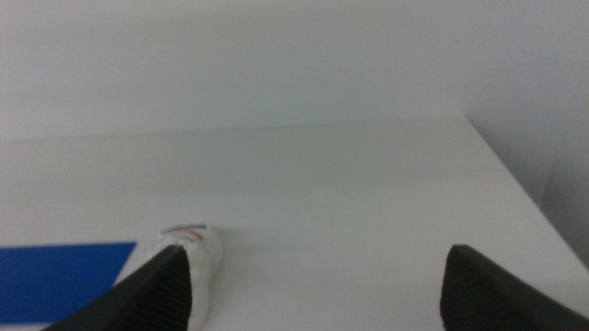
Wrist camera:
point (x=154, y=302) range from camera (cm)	9.2
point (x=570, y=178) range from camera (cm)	63.2
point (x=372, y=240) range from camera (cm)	39.4
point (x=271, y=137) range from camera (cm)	62.8
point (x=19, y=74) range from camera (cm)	61.7
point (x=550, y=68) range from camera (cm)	59.6
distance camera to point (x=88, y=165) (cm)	58.9
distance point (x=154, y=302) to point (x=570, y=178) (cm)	70.8
